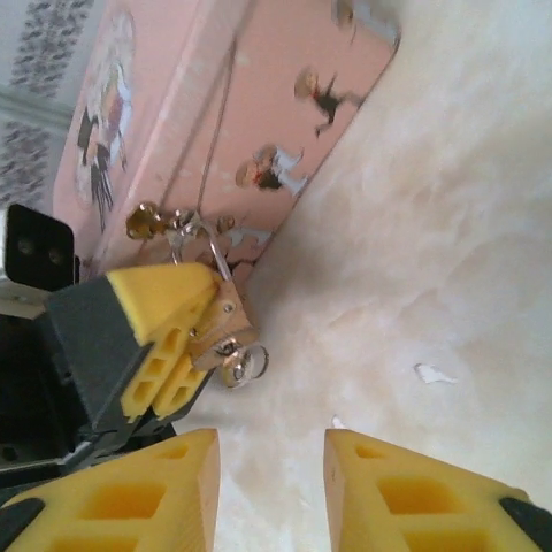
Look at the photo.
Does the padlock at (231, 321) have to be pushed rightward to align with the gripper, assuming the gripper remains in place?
yes
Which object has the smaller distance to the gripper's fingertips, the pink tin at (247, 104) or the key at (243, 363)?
the key
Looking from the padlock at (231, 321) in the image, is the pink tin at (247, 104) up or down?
up
